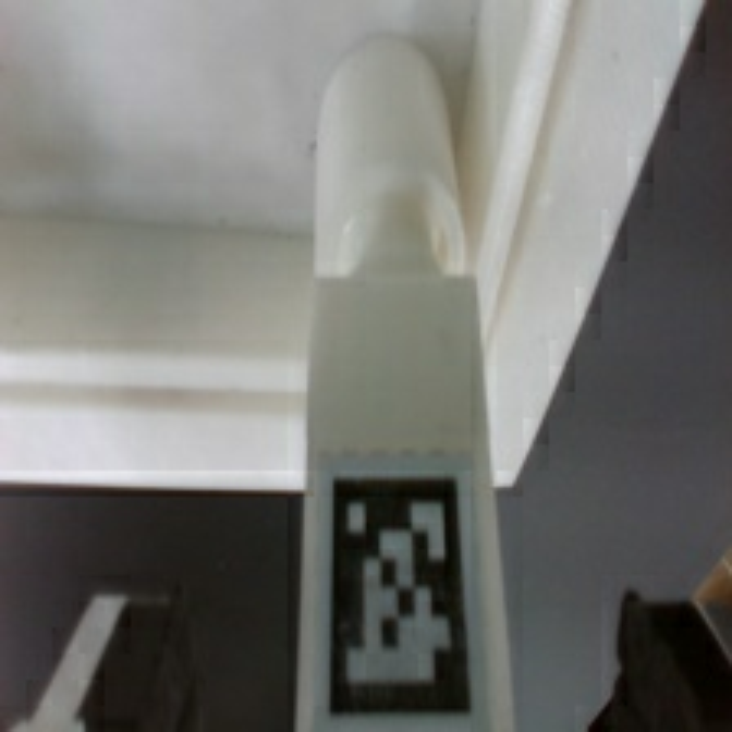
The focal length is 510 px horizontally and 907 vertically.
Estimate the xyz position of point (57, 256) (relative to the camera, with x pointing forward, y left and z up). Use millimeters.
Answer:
(136, 83, 15)

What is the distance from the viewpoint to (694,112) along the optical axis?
0.14m

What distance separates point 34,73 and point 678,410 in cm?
21.8

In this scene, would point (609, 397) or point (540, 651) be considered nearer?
point (609, 397)

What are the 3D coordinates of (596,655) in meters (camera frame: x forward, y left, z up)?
(0.305, -0.132, -0.098)

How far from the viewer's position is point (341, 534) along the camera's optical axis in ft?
0.28

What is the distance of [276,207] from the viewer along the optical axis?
142 mm

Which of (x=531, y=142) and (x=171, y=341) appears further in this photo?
(x=171, y=341)

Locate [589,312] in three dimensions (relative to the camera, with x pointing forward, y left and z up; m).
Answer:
(0.171, -0.072, 0.009)

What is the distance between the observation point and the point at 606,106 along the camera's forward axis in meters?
0.10

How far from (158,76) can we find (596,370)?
5.93 inches

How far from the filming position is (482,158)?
0.12 m

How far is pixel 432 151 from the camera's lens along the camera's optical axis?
115mm

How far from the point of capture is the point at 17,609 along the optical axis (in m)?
0.24

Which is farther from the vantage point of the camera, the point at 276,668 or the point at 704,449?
the point at 276,668

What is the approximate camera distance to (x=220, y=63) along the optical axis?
0.12 meters

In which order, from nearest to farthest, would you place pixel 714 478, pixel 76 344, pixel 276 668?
pixel 76 344 → pixel 714 478 → pixel 276 668

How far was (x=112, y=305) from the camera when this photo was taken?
133mm

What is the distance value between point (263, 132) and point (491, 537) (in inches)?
3.19

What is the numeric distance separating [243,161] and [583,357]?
12.1 cm

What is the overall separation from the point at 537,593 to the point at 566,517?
0.137 feet

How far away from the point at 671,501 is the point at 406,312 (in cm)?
18.8

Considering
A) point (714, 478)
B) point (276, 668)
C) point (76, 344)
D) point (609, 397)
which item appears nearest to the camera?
point (76, 344)
